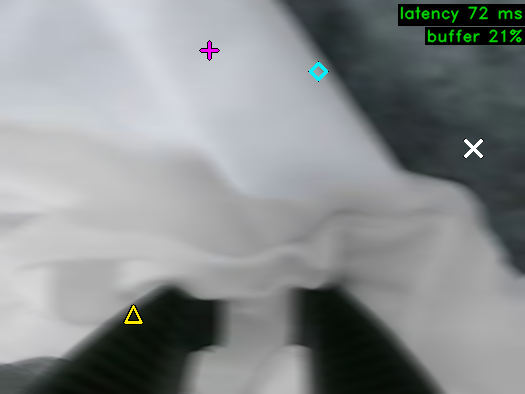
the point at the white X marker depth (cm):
10.0
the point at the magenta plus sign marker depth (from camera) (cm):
9.2
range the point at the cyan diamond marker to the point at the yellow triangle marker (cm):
6.1
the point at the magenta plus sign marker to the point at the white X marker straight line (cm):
5.3
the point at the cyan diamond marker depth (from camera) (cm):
9.3
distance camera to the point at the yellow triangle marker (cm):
10.7
